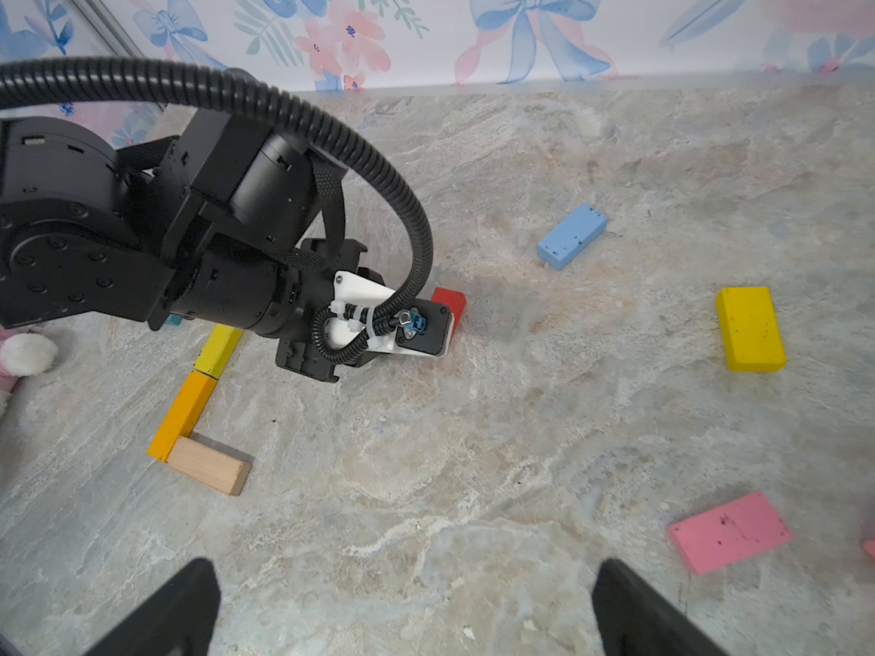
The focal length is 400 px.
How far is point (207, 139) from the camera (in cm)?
18.4
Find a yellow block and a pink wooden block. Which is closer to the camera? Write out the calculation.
Yellow block: pixel (755, 351), depth ≈ 29.7 cm
Pink wooden block: pixel (731, 533), depth ≈ 25.9 cm
Depths: 25.9 < 29.7
Closer: pink wooden block
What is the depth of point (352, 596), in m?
0.317
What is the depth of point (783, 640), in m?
0.243
